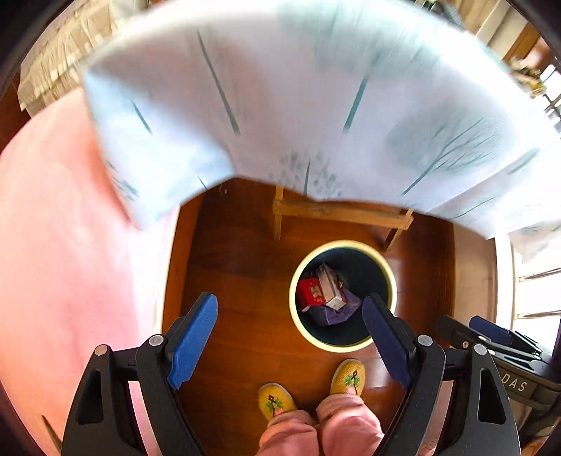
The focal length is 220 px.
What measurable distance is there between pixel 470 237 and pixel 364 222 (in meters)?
0.428

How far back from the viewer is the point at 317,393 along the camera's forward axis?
1.845 ft

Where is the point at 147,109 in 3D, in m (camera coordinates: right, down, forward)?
(-0.100, -0.092, 0.105)

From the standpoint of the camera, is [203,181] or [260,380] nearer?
[203,181]

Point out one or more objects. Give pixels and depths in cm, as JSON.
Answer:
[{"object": "red envelope", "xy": [310, 293], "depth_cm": 54.1}, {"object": "strawberry milk carton", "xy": [331, 289], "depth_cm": 53.1}, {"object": "round bin", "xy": [384, 266], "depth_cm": 43.4}]

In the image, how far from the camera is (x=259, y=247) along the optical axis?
66.4 centimetres

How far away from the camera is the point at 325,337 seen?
47.1 cm

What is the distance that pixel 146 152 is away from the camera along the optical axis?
13.9cm

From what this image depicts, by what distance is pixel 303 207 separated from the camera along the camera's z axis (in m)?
0.546

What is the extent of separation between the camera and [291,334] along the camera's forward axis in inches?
23.96

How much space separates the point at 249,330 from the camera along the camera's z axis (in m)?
0.602

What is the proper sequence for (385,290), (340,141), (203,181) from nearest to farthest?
(340,141) < (203,181) < (385,290)

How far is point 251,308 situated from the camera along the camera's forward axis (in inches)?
24.40

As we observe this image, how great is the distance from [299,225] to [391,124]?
58.1 cm

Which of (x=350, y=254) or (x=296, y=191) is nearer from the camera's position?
(x=296, y=191)

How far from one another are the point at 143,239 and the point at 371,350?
2.242 ft

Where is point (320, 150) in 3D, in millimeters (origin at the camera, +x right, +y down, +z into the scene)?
(23, -65, 146)

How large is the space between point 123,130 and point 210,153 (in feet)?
0.275
